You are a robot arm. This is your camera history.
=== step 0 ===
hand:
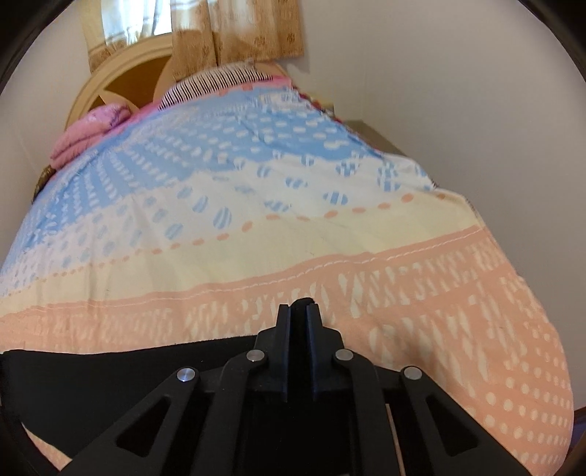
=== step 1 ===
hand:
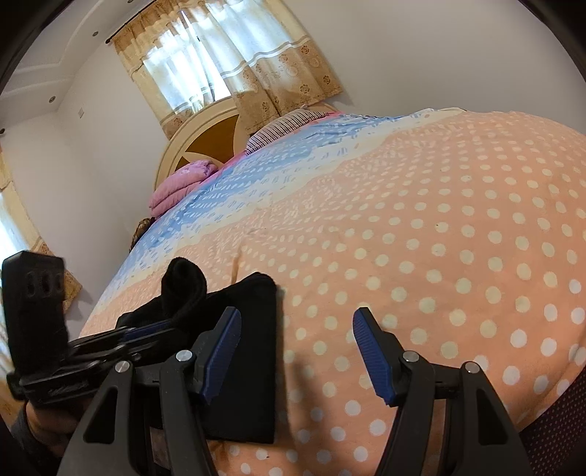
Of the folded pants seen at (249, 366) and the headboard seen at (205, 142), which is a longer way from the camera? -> the headboard
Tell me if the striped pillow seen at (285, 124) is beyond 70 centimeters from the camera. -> yep
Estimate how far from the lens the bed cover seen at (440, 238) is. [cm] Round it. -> 13 centimeters
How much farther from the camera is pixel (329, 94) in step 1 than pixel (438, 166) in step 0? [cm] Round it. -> 56 centimeters
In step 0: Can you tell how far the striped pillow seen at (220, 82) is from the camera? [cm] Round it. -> 90 centimeters
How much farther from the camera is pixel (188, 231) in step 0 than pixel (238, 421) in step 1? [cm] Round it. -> 16 centimeters
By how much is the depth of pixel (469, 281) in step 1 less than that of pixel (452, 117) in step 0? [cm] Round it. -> 60 centimeters
